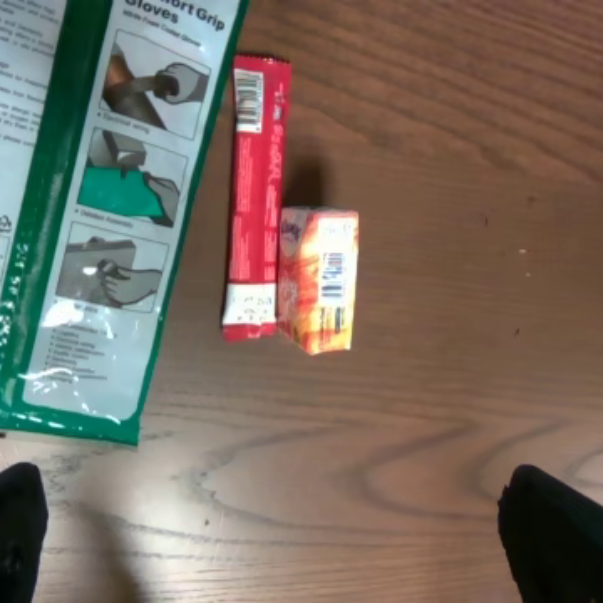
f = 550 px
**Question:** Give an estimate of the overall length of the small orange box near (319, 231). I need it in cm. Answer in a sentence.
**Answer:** The length of the small orange box near (319, 231) is about 7.5 cm.

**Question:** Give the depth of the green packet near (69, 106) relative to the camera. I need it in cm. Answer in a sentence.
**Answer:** Measured from the camera, the green packet near (69, 106) is 26.0 cm away.

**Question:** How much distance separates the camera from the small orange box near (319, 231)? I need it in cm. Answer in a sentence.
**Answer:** The small orange box near (319, 231) is at a depth of 27.3 cm.

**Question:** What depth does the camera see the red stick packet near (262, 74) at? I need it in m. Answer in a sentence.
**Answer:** From where the picture was taken, the red stick packet near (262, 74) is about 0.293 m away.

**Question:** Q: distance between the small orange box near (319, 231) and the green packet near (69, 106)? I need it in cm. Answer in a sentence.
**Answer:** The actual distance between the small orange box near (319, 231) and the green packet near (69, 106) is close to 13.5 cm.

